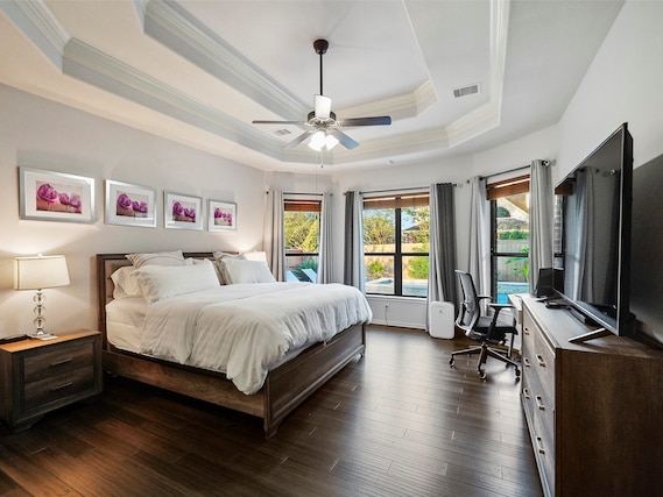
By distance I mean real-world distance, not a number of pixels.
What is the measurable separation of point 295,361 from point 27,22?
2.93 m

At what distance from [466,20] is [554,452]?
8.85 ft

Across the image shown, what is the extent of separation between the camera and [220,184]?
458cm

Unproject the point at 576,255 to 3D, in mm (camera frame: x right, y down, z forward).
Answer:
(1368, 40, 1752)

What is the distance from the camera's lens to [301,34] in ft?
8.35

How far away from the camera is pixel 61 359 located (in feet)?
7.89

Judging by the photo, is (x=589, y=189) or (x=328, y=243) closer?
(x=589, y=189)

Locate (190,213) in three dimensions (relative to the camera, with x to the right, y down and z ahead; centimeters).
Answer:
(-189, -47, 410)

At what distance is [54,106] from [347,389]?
12.3 feet

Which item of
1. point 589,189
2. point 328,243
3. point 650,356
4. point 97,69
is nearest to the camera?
point 650,356

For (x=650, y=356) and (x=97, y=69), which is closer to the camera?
(x=650, y=356)

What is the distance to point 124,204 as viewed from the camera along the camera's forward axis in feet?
10.9

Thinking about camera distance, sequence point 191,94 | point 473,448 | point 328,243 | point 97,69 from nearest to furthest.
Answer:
point 473,448 < point 97,69 < point 191,94 < point 328,243

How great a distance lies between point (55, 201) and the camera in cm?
275

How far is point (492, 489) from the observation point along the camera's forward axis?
5.65 ft

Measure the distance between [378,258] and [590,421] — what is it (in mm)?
4310

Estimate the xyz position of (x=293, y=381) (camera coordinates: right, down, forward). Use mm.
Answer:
(-307, 1056, 2444)

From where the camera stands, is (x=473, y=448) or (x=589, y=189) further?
(x=473, y=448)

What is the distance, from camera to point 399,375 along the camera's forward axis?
10.7 feet

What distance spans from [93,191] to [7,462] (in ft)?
7.40

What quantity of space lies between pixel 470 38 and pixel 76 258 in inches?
156

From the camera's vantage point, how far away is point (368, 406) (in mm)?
2612

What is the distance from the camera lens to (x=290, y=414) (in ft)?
8.16
